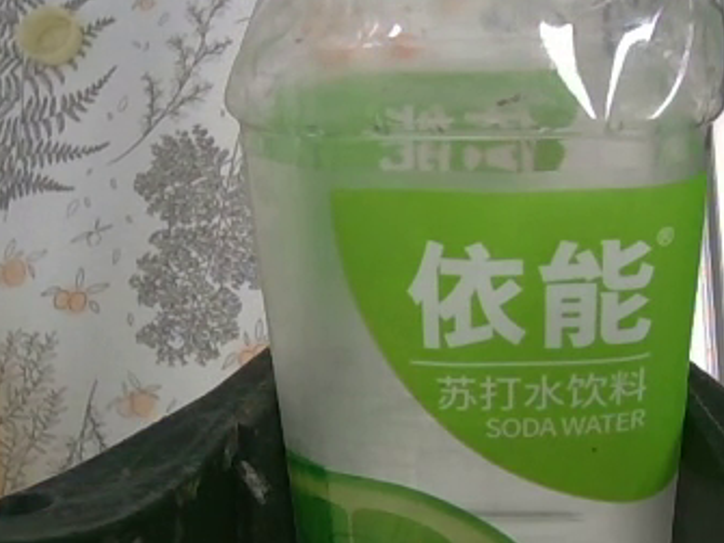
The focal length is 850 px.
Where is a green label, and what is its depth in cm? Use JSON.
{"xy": [532, 310], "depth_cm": 8.9}
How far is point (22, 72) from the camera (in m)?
0.44
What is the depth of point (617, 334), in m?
0.09
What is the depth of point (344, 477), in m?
0.10
